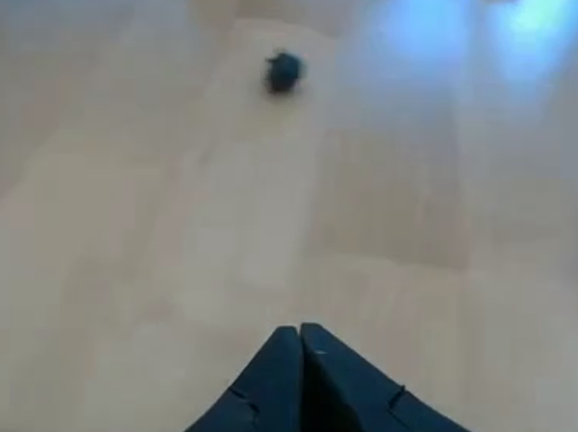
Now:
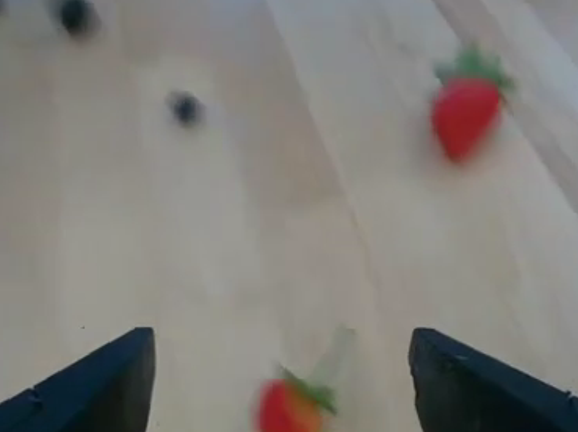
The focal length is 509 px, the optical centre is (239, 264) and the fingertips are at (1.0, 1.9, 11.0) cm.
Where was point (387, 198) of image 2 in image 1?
[539, 296]
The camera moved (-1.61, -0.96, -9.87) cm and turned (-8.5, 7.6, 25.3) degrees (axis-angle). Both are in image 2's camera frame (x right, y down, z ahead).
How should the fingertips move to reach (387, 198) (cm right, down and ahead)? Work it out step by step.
In image 1: (539, 296)
Lens distortion: small
Without the rotation = (539, 296) rotated by (8.5, -7.6, -25.3) degrees = (431, 112)
Parallax in y = 112 − 198 = -86 px
Pixels from centre = 112 − 264 = -152 px
Depth = (focal length × move down − pixels from centre × move ahead) ÷ parallax = (509 × (-0.96) − (-152) × (-9.87)) ÷ (-86) = (-488.64 − 1500.24) ÷ (-86) = -1988.88 ÷ (-86) = 23.1 cm
Right of the camera = (x − centre x) × depth ÷ focal length = (387 − 239) × 23.1 ÷ 509 = 6.7 cm
Down from the camera = (y − centre y) × depth ÷ focal length = (198 − 264) × 23.1 ÷ 509 = -3.0 cm
Offset = (right, down, depth) − fingertips = (6.7, -3.0, 23.1) − (1.0, 1.9, 11.0) = (5.7, -4.9, 12.1) cm
Would the fingertips close on that exact spot? no
